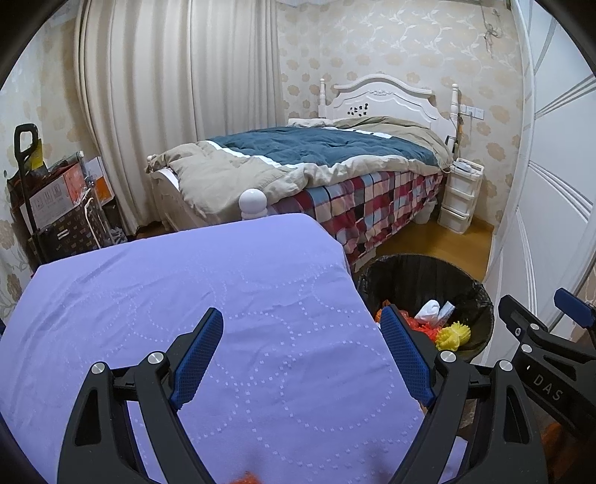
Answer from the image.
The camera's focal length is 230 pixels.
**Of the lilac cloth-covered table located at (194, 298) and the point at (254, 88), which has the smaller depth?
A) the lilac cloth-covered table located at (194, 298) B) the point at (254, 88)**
A

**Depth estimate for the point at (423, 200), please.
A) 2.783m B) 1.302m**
B

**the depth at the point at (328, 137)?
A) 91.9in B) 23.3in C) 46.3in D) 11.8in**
C

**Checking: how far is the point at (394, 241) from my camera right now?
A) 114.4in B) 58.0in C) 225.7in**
B

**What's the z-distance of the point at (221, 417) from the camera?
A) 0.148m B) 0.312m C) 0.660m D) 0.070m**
A

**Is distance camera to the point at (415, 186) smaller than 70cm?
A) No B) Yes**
A

